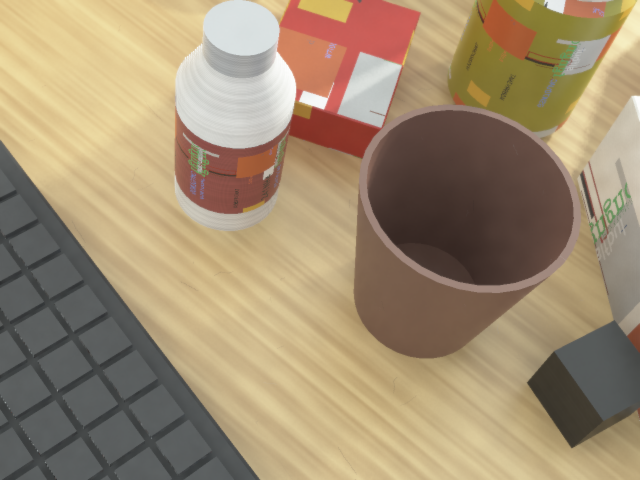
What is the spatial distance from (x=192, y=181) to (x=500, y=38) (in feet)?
0.540

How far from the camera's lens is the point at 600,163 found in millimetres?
452

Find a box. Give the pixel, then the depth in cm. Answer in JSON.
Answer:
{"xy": [344, 67], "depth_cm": 46.0}

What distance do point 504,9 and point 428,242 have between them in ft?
0.382

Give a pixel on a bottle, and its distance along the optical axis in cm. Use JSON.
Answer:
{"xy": [232, 118], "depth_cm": 36.4}

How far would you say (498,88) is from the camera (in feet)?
1.492

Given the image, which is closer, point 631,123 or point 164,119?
point 631,123

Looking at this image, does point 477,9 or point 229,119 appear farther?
point 477,9

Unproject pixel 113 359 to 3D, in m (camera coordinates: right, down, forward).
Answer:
(-0.086, 0.050, 0.374)

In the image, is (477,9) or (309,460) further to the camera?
(477,9)

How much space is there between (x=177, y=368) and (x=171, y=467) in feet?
0.165

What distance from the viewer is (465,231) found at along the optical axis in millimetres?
423

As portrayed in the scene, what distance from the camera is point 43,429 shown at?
1.152 ft

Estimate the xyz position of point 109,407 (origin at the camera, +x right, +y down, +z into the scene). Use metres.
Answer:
(-0.085, 0.067, 0.359)

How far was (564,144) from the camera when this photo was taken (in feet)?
1.612

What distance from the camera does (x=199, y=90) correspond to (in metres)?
0.363

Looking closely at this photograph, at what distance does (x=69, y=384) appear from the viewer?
0.363m

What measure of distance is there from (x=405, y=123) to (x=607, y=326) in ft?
0.418

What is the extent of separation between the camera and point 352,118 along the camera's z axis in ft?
1.453
